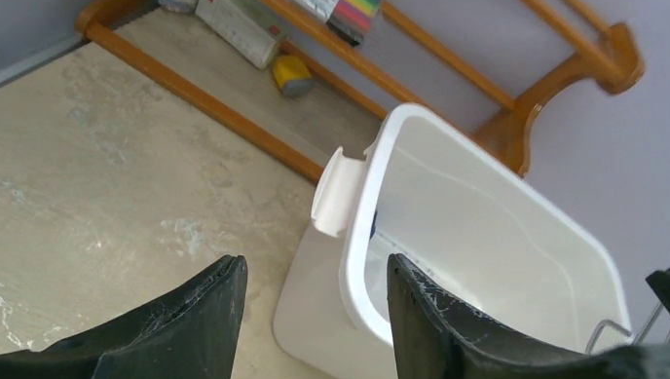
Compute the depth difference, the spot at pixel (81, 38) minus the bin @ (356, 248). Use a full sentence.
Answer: The offset in depth of the spot at pixel (81, 38) relative to the bin @ (356, 248) is 16.5 cm.
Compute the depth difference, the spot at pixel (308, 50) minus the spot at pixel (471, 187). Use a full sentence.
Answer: The offset in depth of the spot at pixel (308, 50) relative to the spot at pixel (471, 187) is 12.2 cm.
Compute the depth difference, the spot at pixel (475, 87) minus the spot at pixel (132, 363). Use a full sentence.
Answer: The offset in depth of the spot at pixel (475, 87) relative to the spot at pixel (132, 363) is 48.5 cm.
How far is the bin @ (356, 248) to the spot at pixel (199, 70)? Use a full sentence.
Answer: The vector from the bin @ (356, 248) to the spot at pixel (199, 70) has a length of 34.1 cm.
